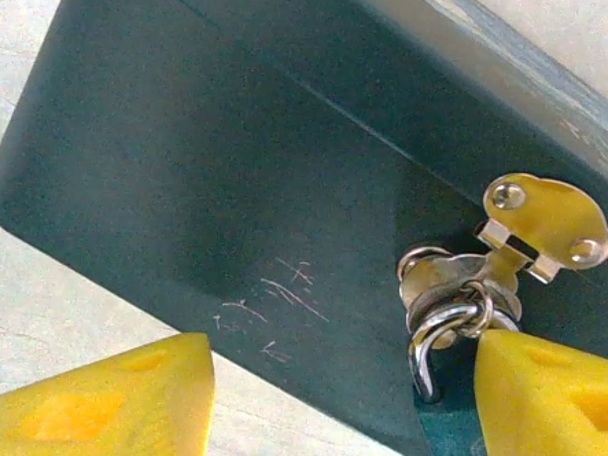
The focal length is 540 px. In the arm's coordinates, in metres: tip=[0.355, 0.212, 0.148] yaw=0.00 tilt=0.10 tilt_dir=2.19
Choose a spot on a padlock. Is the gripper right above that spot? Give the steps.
Padlock: pixel (449, 448)
Spot straight below the gripper: (345, 325)
Gap right in the image ≈ 0.019 m
Gap up in the image ≈ -0.020 m
Image right, in the arm's axes = (cos(yaw), sin(yaw)) = (cos(0.00), sin(0.00)) = (1.000, 0.000)
Image up, in the arm's axes = (-sin(yaw), cos(yaw)) = (0.000, 1.000)
Move = gap right × image right + gap up × image up = 0.019 × (1.000, 0.000) + (-0.020) × (0.000, 1.000) = (0.019, -0.020) m
Goal = tip + move = (0.355, 0.212) + (0.019, -0.020) = (0.374, 0.192) m
Length of the move = √(0.019² + (-0.020)²) = 0.028 m
Lined up (within 0.02 m)? 0.028 ≥ 0.02, so no
